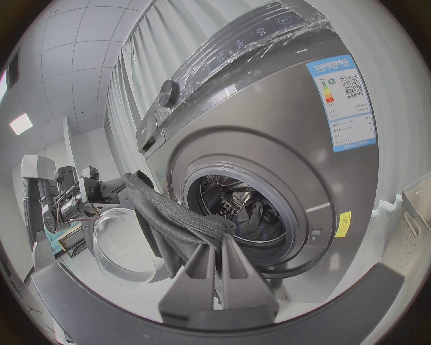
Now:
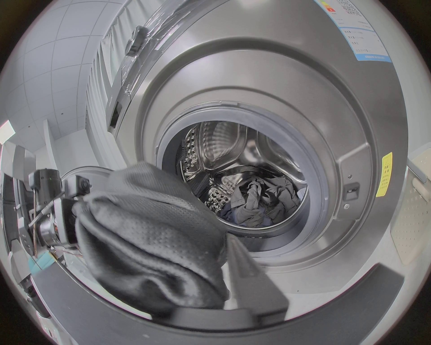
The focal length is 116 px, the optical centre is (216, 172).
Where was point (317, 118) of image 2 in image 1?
[294, 186]
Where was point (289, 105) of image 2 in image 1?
[277, 176]
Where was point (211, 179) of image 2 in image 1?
[223, 193]
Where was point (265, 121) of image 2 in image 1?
[260, 184]
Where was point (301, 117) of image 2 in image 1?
[283, 184]
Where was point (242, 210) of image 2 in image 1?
[246, 226]
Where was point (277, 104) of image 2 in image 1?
[269, 174]
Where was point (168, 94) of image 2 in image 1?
[197, 147]
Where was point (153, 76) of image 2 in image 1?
[184, 132]
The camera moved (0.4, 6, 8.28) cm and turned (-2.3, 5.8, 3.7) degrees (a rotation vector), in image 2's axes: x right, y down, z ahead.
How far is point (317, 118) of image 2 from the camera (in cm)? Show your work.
Same point in image 1: (294, 186)
Lens distortion: too large to triangulate
Depth ≈ 8.4 cm
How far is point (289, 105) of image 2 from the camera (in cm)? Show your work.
Same point in image 1: (277, 176)
Lens distortion: too large to triangulate
Depth ≈ 9.3 cm
